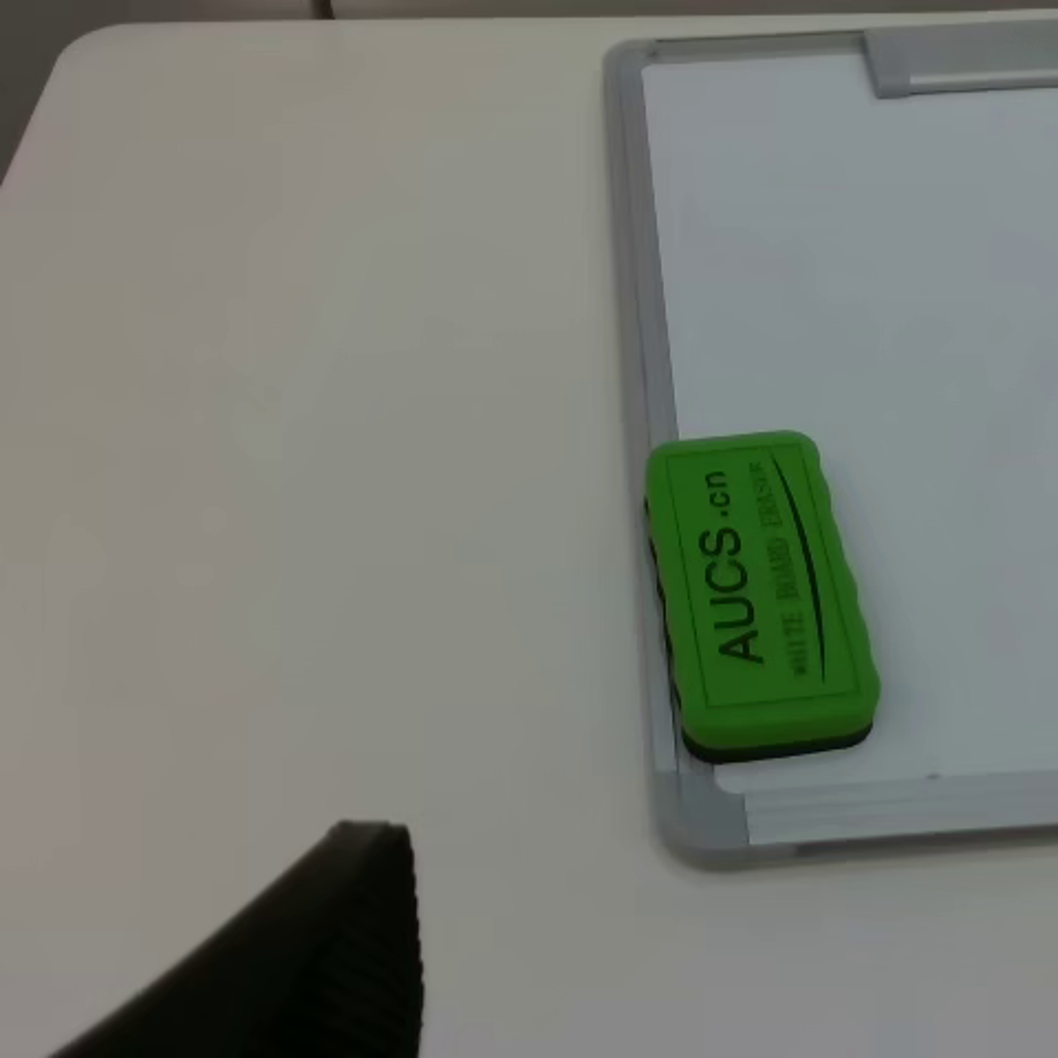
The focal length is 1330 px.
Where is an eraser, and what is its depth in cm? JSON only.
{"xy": [759, 589], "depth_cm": 39.7}
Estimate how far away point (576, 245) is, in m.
0.521
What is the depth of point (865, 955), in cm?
35.3
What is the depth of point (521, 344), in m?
0.490
